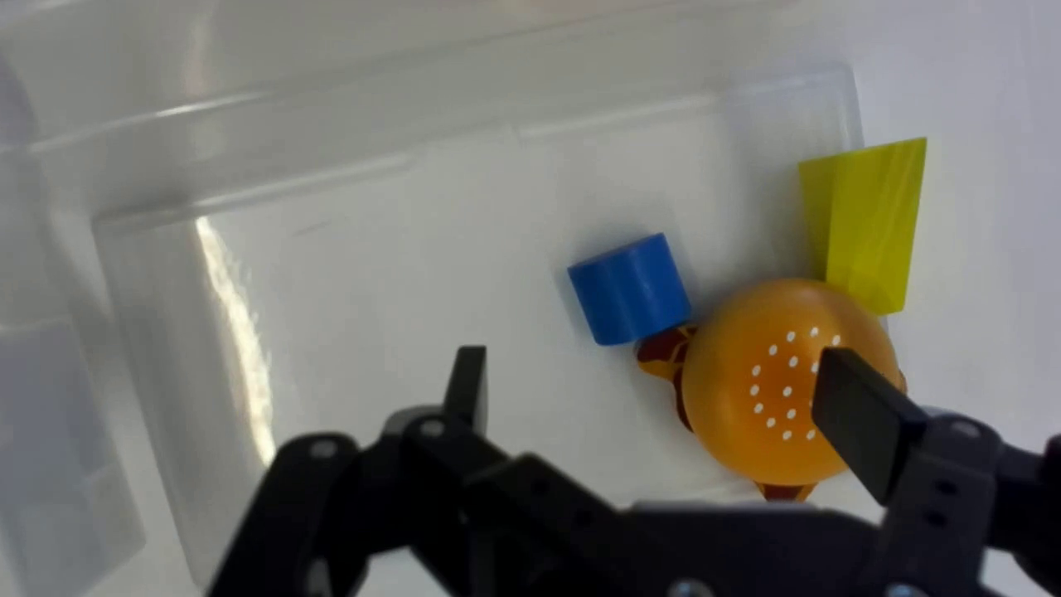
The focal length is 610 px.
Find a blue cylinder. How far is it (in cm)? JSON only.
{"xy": [627, 280], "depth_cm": 19.7}
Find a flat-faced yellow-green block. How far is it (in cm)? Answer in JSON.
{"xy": [859, 183], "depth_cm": 18.8}
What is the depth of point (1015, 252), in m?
0.222
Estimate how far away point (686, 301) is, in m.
0.210
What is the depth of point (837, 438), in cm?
14.9
